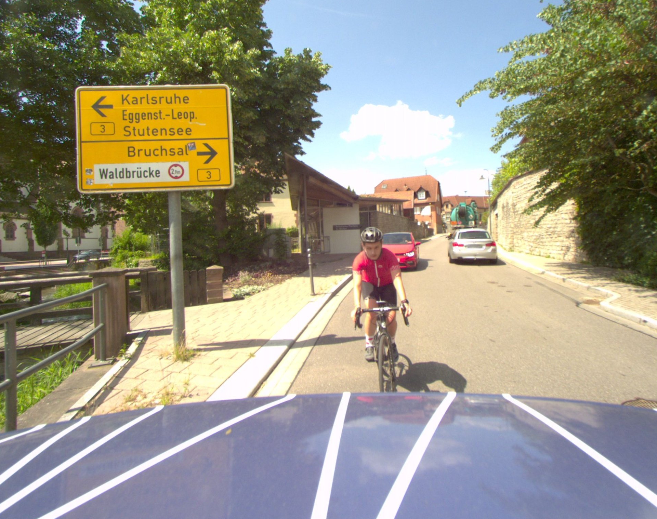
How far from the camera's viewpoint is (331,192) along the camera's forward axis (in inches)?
633

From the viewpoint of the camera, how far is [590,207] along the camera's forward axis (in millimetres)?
9020

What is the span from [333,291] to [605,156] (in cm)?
769

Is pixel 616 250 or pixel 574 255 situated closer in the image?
pixel 616 250

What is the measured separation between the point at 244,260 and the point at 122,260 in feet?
32.4

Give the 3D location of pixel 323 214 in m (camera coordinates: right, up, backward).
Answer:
(-0.27, 2.87, -19.46)

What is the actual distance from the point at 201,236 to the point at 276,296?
7.44 m

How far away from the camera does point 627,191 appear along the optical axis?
8268 mm

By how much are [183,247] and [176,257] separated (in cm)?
105

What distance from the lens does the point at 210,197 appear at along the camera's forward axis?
12.1 feet

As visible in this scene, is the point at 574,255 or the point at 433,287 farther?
the point at 574,255

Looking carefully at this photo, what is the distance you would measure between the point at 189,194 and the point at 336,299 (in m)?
4.83

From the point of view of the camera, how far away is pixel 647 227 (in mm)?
7092

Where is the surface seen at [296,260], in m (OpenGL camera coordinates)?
(-1.61, -0.03, -15.98)

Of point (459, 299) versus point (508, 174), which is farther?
point (508, 174)

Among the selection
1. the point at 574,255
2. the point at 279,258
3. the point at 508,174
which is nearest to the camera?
the point at 574,255

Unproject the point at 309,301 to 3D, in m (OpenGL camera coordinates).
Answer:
(-0.42, -0.94, -7.33)

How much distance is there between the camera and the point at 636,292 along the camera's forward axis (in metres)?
6.62

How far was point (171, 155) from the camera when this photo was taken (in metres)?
3.70

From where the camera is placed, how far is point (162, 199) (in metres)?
3.65

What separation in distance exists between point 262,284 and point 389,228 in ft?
58.2

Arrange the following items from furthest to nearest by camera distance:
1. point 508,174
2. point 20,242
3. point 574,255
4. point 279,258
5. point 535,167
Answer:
point 20,242 > point 508,174 > point 279,258 > point 574,255 > point 535,167

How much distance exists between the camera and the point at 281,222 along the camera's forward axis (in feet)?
120
